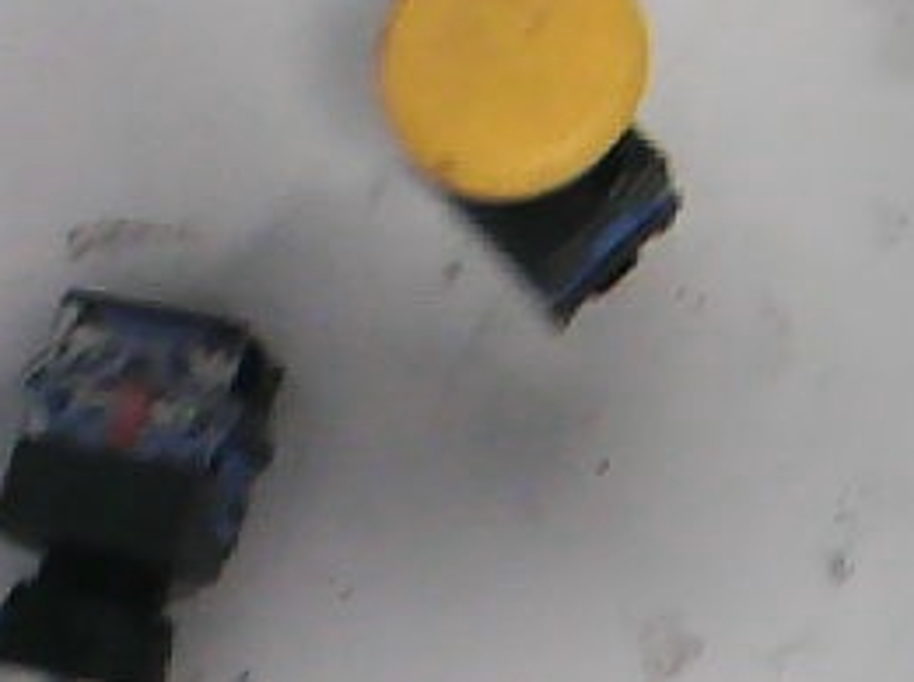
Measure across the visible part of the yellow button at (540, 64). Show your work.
Real size ≈ 3.4 cm
Edges: (383, 64), (649, 64)
Size in pixels = 649 - 383 = 266 px
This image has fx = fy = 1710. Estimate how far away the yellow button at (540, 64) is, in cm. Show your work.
Depth = focal length · real size / size in pixels = 1710 · 3.4 / 266 = 21.9 cm
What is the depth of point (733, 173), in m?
0.280
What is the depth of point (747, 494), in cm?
26.9
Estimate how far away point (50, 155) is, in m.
0.290
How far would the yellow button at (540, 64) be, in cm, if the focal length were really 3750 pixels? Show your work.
Depth = focal length · real size / size in pixels = 3750 · 3.4 / 266 = 47.9 cm
